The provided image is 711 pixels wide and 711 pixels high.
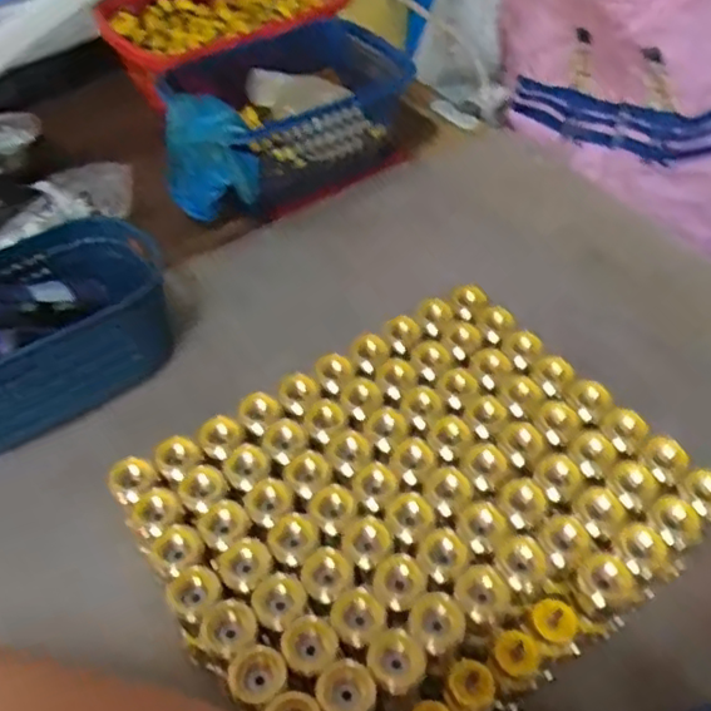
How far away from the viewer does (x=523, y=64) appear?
2.896ft

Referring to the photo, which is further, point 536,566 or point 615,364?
point 615,364

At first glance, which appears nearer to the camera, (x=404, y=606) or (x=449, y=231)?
(x=404, y=606)

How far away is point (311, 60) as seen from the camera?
2.958 ft

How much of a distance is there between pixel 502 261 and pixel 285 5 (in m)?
0.422

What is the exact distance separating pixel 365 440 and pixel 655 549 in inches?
7.57

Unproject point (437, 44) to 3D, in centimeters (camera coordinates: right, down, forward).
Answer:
(12.6, -47.9, 114.7)

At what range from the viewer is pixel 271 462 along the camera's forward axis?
0.501 m

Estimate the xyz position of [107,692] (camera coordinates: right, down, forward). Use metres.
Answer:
(-0.100, 0.136, 0.300)

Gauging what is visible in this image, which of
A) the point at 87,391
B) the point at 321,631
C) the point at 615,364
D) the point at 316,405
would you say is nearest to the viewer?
the point at 321,631

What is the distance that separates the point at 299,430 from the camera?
51.8cm

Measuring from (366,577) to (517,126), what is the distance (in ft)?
2.223

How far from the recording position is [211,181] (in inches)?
28.53

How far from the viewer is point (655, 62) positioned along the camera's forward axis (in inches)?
26.87

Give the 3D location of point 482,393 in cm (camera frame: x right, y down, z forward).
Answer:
(9.0, 2.7, 53.1)

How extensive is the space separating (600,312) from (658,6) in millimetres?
282

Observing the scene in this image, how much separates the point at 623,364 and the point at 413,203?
10.51 inches

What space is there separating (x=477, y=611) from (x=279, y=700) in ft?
0.400

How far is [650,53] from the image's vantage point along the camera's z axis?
2.205 feet

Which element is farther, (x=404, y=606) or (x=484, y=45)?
(x=484, y=45)

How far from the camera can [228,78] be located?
2.909 ft

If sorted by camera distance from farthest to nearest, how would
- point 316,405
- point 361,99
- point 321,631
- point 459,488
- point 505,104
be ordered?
point 505,104, point 361,99, point 316,405, point 459,488, point 321,631

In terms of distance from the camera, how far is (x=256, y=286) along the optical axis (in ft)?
2.170
